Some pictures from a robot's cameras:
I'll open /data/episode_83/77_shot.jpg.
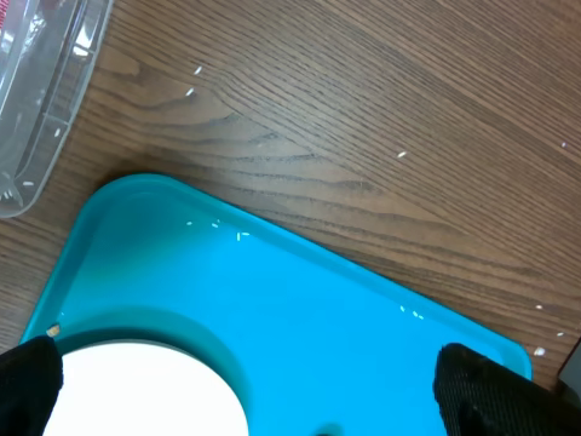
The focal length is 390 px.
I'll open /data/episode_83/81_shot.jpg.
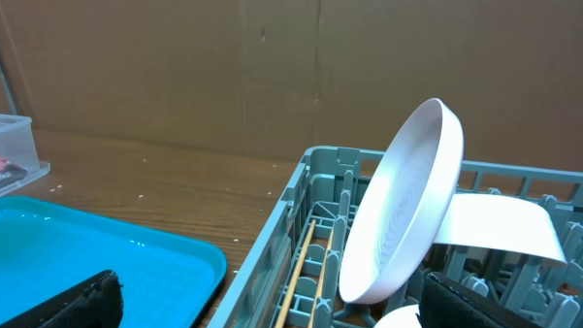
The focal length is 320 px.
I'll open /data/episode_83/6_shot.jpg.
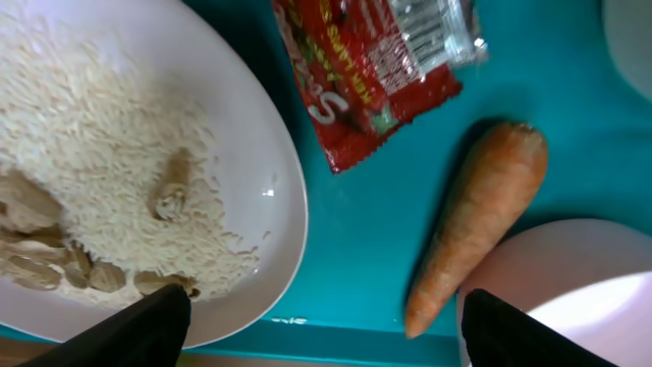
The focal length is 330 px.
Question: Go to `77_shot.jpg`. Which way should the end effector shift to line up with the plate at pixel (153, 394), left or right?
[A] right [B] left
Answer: B

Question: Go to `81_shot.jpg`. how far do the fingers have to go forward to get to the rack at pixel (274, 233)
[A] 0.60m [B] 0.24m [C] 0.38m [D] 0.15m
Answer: D

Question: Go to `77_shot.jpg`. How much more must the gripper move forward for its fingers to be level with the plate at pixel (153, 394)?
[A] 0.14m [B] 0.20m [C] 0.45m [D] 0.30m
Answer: A

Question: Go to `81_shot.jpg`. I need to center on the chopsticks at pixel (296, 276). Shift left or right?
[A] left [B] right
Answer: B

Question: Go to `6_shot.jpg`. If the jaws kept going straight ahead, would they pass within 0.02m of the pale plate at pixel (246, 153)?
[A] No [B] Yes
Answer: A

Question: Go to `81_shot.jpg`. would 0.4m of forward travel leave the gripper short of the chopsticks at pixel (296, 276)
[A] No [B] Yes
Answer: A

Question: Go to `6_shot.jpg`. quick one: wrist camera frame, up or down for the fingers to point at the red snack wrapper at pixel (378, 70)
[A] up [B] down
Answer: A

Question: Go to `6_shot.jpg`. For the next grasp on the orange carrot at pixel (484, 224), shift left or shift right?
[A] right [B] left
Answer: A

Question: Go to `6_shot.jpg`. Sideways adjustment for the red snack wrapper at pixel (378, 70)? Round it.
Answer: 0.02m right

